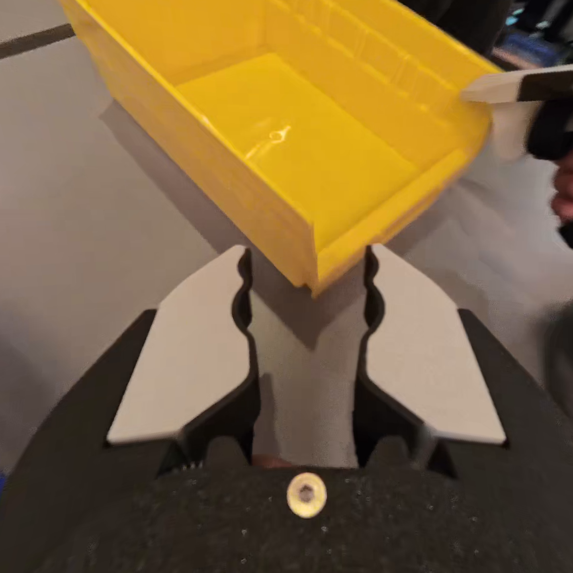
Say how much deeper the point at 482,133 sits than the point at 260,174. Answer in centimetres. No need to be exact. Reply in plain English. It's 9 cm farther away.
distance camera the point at 50,63
Answer in centimetres. No need to be exact. Reply in plain English. Approximately 33 cm.
camera to the point at 206,236 distance pls
Answer in centimetres. No need to be exact. Reply in plain English. Depth: 26 cm.
Please tell me whether the point at 444,168 or the point at 349,466 is farther from the camera. Reply in plain English. The point at 444,168 is further.
depth of the point at 112,362
Answer in centimetres. No need to be exact. Reply in plain English. It's 8 cm away.
